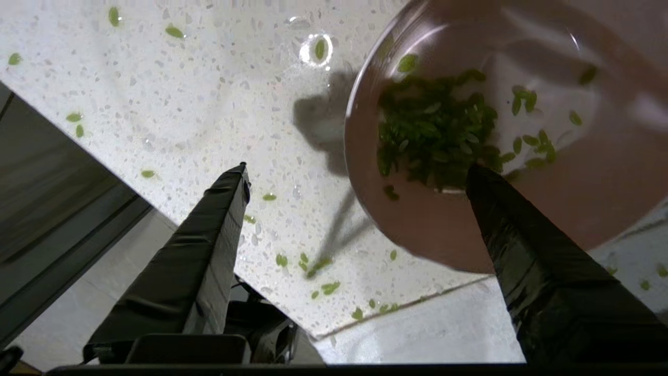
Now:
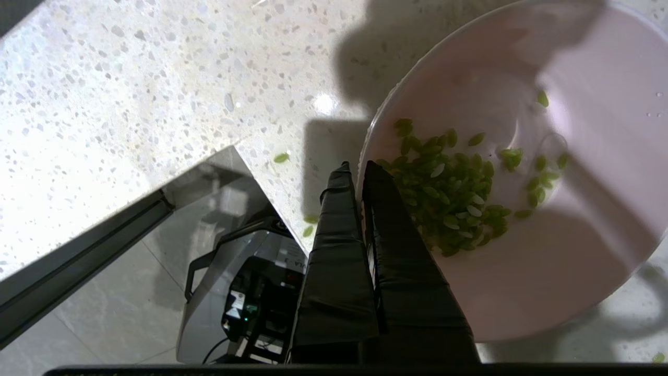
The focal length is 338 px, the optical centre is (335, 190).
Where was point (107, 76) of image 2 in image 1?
out of view
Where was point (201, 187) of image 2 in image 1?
hidden
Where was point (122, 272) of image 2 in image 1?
[149, 251]
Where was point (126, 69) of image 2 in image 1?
out of view
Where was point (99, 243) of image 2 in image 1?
[103, 224]
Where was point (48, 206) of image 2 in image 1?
out of view
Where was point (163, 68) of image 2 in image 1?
out of view
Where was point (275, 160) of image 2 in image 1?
[14, 63]
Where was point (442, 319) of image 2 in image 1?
on the gripper
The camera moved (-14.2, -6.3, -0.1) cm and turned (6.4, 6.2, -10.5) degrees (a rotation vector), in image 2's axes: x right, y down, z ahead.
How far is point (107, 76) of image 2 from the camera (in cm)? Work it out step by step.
Match in image 1: out of view, so can't triangulate
Depth by eye ≈ 15.7 cm
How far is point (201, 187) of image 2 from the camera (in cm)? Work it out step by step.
Match in image 1: hidden, so can't triangulate
Depth by eye ≈ 98.4 cm
